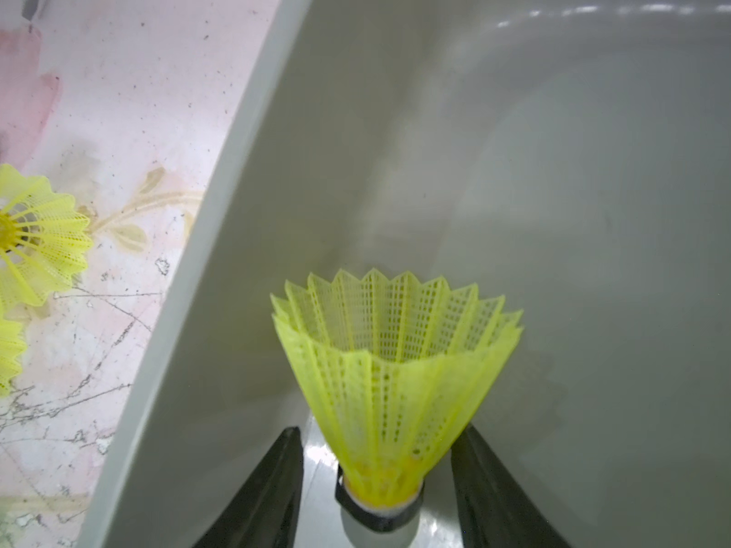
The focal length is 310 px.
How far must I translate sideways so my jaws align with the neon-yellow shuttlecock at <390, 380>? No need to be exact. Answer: right: 3 mm
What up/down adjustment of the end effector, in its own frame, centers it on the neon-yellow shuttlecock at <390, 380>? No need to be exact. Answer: up: 37 mm
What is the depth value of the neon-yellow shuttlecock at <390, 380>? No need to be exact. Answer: roughly 68 mm
